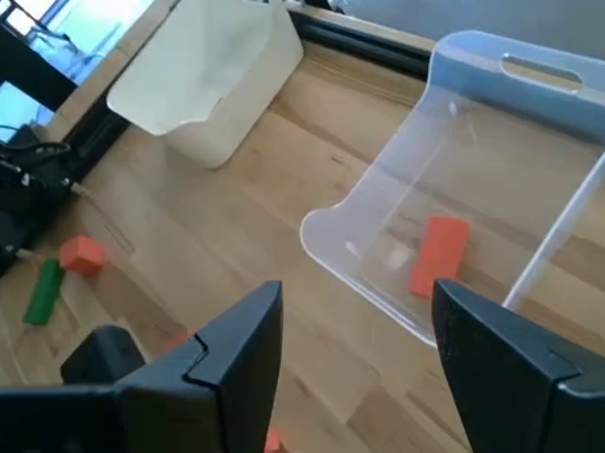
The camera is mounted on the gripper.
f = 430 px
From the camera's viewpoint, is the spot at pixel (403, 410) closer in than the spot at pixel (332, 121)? yep
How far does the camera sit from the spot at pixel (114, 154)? approx. 58.6 centimeters
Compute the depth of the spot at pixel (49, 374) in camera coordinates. approx. 46.4 centimeters
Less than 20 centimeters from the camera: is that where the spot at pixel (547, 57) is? nope
